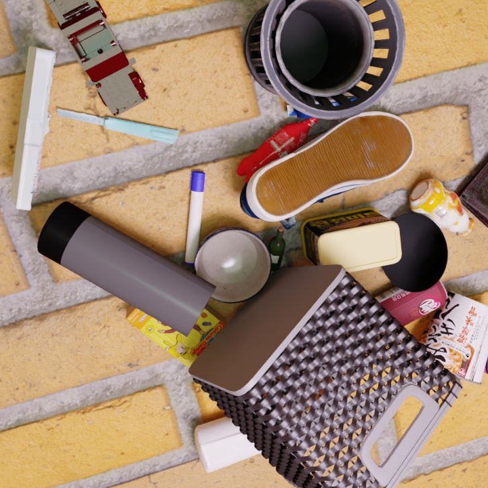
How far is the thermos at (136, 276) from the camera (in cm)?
87.3
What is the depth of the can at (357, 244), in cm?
94.5
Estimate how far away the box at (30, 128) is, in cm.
79.8
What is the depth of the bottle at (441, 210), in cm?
98.3
